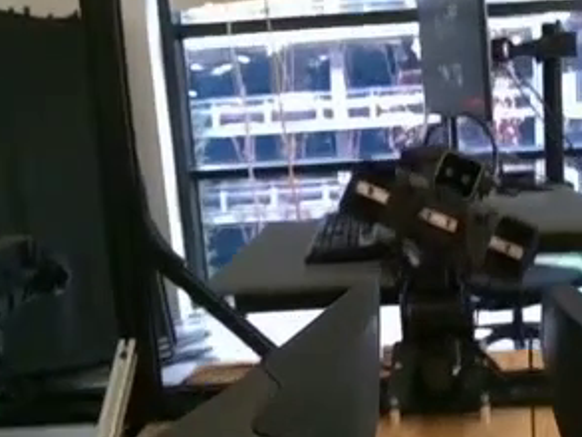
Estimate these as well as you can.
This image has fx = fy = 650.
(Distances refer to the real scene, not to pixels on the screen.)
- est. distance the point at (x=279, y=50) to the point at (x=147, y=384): 3.4 m
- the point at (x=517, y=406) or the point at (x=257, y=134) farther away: the point at (x=257, y=134)
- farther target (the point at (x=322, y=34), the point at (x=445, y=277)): the point at (x=322, y=34)
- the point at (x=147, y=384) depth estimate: 0.8 m
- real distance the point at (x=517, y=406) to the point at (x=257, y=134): 3.5 m
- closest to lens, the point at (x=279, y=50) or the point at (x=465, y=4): the point at (x=465, y=4)
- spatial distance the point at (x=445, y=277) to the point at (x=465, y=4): 0.7 m
